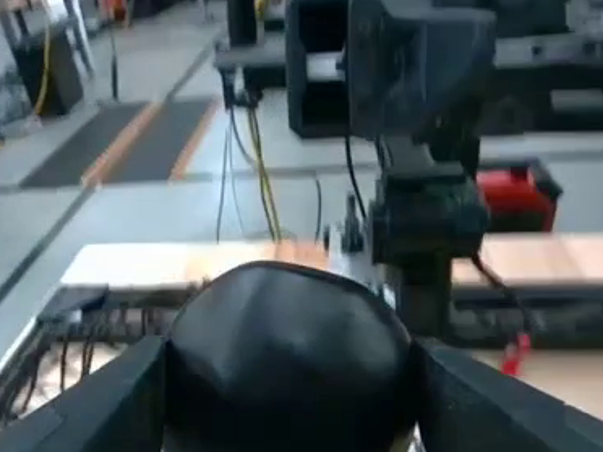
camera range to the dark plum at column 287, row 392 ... 9.2 cm
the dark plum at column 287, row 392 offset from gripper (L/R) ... 0.2 cm left
